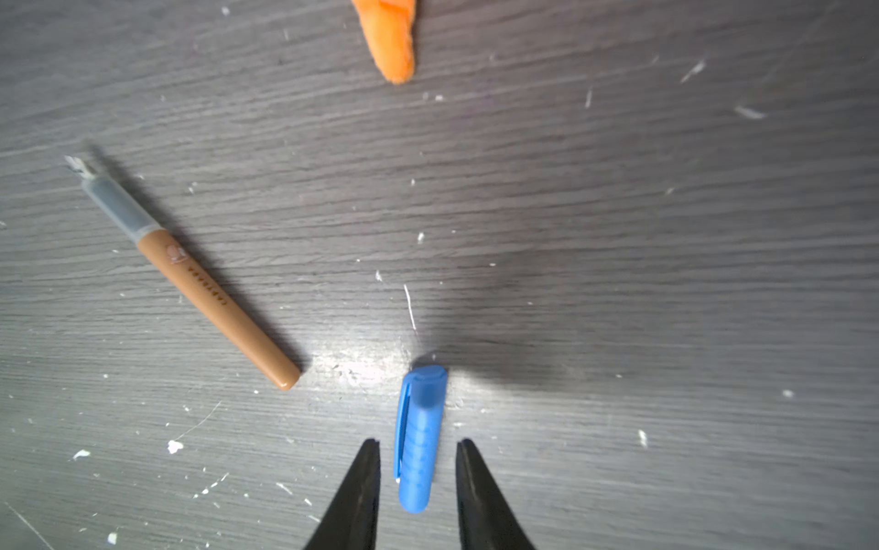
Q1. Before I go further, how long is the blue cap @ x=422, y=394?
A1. 5 centimetres

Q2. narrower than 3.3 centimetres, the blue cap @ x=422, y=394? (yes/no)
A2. Yes

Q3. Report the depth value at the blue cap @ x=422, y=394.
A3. 11 centimetres

